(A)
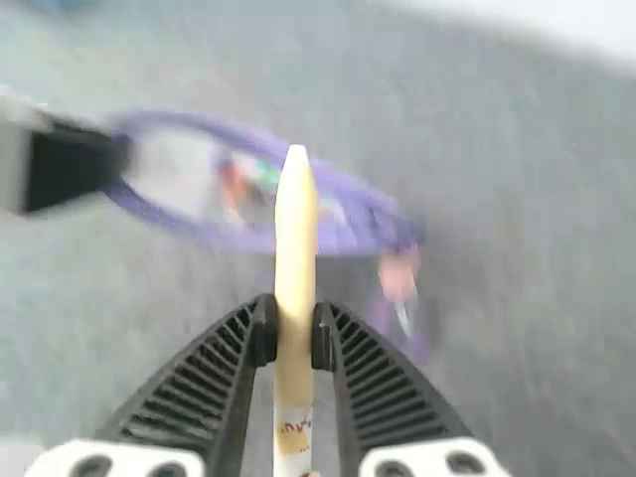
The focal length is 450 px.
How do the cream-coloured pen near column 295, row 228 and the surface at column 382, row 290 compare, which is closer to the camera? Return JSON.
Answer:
{"answer": "cream-coloured pen near column 295, row 228"}
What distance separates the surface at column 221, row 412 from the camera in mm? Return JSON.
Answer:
{"answer_mm": 85}
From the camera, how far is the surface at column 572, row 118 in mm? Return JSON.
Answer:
{"answer_mm": 419}
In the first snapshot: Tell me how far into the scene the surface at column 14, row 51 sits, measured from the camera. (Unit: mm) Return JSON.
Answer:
{"answer_mm": 519}
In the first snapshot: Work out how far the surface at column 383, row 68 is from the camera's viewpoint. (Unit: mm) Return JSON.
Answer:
{"answer_mm": 466}
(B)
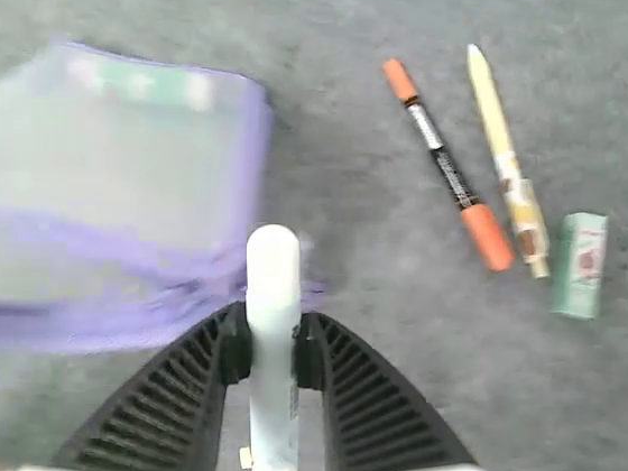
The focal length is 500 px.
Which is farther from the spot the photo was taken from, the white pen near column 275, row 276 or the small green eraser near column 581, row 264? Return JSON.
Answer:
{"answer": "small green eraser"}
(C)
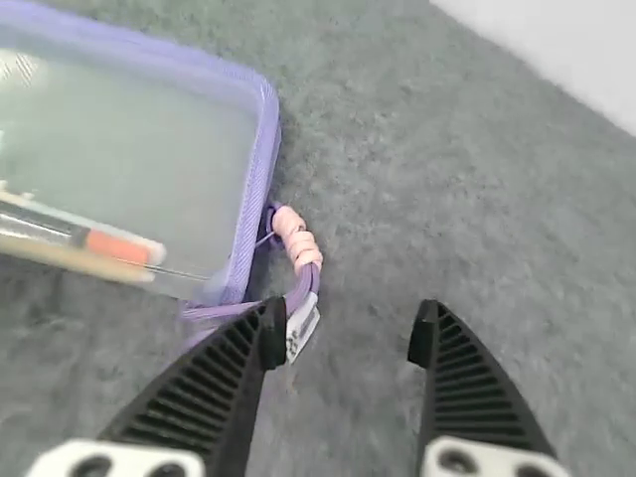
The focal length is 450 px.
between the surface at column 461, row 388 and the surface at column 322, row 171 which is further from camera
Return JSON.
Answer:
{"answer": "surface at column 322, row 171"}
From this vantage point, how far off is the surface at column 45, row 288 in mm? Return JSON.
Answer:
{"answer_mm": 202}
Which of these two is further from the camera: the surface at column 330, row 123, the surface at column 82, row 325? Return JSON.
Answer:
{"answer": "surface at column 330, row 123"}
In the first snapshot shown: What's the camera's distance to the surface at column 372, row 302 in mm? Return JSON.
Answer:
{"answer_mm": 341}
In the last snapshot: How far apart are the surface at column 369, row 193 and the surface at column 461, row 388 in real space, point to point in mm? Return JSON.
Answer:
{"answer_mm": 197}
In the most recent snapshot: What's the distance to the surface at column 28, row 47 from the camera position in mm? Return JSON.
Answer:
{"answer_mm": 233}
